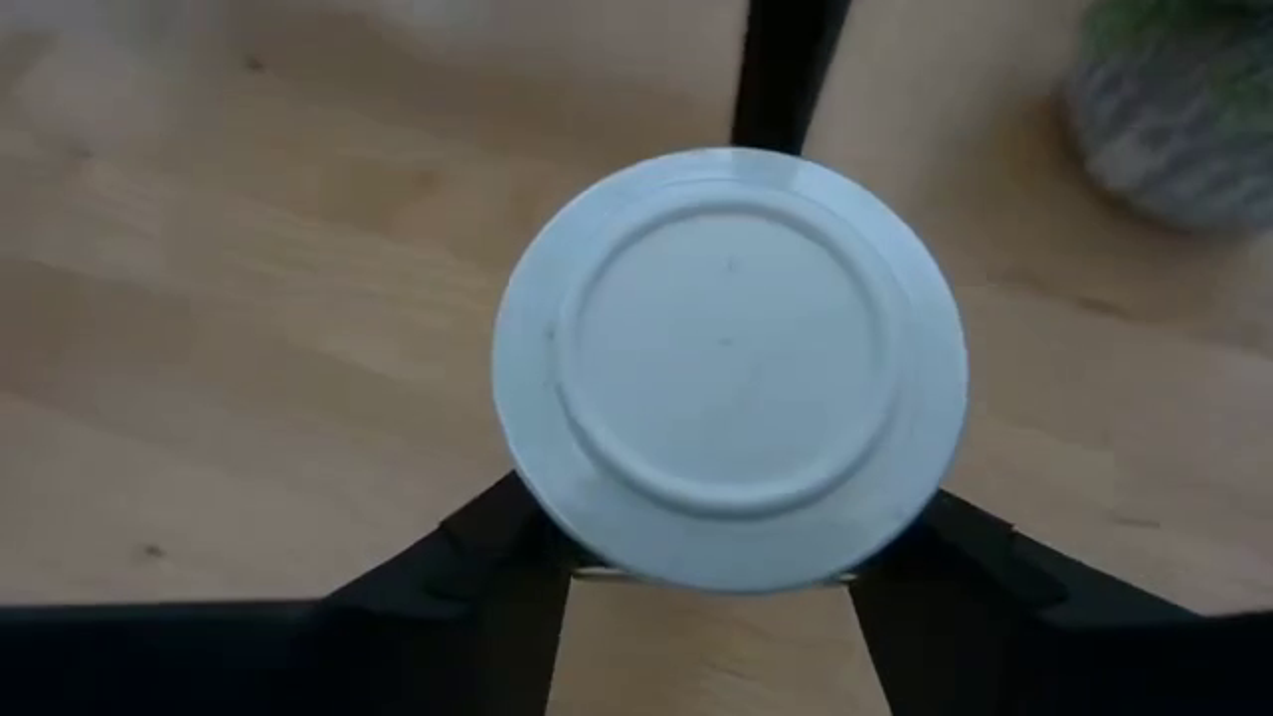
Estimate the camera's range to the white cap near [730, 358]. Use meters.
Approx. 0.066 m.
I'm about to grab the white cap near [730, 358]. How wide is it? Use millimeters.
Approx. 51 mm.
